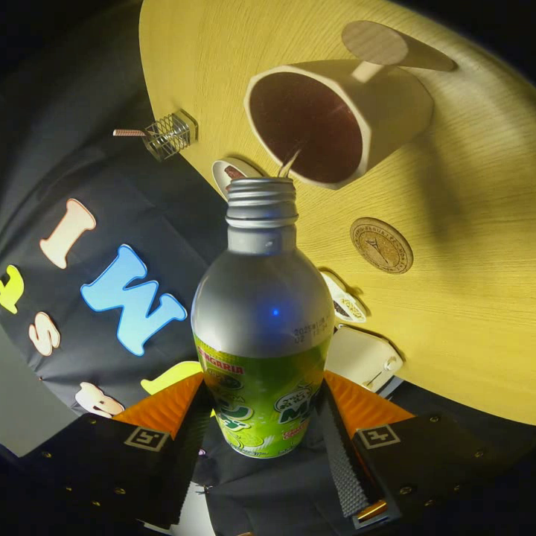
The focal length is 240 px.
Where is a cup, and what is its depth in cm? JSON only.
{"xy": [304, 112], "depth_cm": 13.3}
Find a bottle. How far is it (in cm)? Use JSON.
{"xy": [261, 310], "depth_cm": 8.6}
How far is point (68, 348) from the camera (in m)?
0.70
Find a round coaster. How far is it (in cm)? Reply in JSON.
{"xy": [380, 244], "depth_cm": 30.8}
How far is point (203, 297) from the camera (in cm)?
9.6
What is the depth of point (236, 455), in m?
0.78
